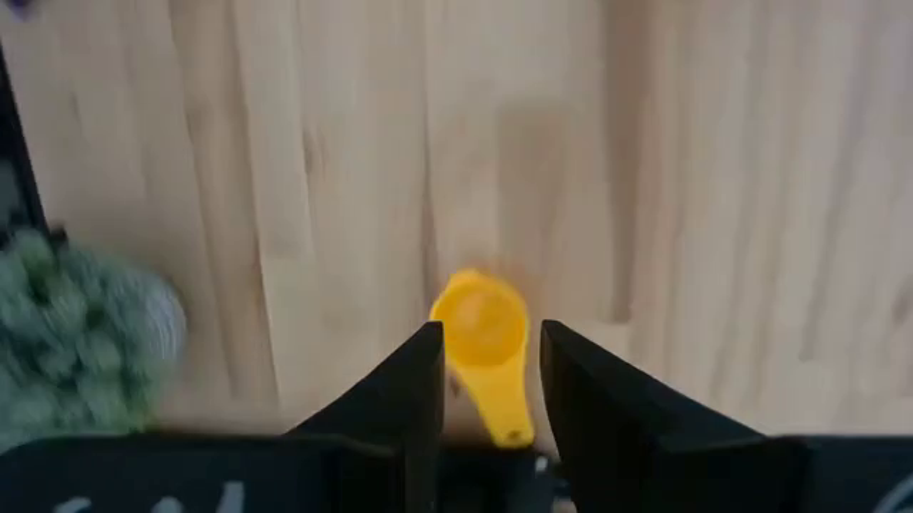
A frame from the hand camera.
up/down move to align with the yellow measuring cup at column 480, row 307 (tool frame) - down by 8.4cm
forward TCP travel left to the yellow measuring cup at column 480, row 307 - 18.6cm
